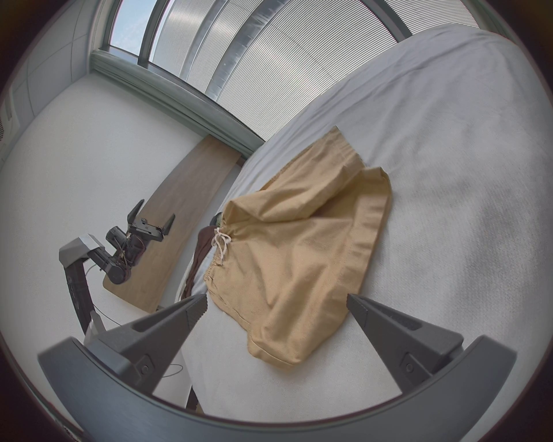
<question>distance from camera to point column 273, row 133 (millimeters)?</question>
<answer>Somewhere near 1241 mm.</answer>
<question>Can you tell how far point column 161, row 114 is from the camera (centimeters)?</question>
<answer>It's about 104.6 cm away.</answer>
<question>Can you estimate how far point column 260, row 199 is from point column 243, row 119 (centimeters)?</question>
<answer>They're about 128.3 cm apart.</answer>
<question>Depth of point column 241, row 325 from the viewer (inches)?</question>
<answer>Estimated at 8.5 in.</answer>
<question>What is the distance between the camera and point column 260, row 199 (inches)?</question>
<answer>I'd estimate 11.7 in.</answer>
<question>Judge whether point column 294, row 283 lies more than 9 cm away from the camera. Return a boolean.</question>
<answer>True</answer>
